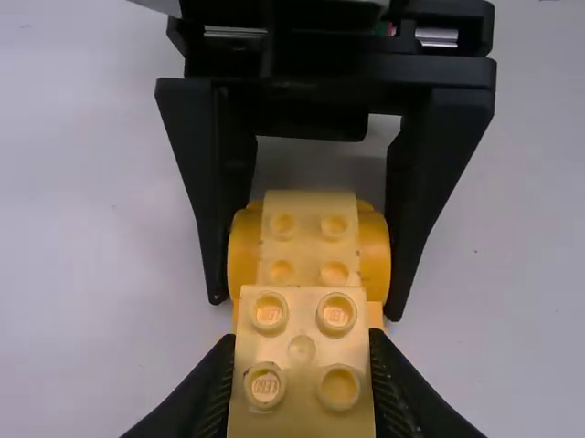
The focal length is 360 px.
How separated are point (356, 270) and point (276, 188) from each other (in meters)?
0.077

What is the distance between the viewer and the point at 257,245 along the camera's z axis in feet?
0.384

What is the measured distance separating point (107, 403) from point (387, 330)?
10.6 centimetres

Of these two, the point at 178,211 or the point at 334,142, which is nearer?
the point at 178,211

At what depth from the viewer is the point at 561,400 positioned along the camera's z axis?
0.129m

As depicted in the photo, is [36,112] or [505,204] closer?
[505,204]

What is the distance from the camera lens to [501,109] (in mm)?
198

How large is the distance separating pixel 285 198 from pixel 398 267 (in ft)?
0.149

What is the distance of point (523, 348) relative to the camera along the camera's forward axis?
0.137 m

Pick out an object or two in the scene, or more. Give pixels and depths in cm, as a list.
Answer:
- yellow blocks [306, 355]: 8.3 cm

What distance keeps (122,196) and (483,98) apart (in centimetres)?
15.3

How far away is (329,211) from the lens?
116mm

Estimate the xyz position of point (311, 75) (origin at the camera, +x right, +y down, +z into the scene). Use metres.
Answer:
(0.003, -0.044, 0.106)

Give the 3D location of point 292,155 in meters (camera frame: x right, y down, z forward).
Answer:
(-0.004, -0.034, 0.180)

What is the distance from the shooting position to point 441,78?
0.101 m

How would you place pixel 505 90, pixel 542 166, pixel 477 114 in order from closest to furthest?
pixel 477 114, pixel 542 166, pixel 505 90

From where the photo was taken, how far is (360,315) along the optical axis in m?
0.088

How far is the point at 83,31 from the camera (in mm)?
225
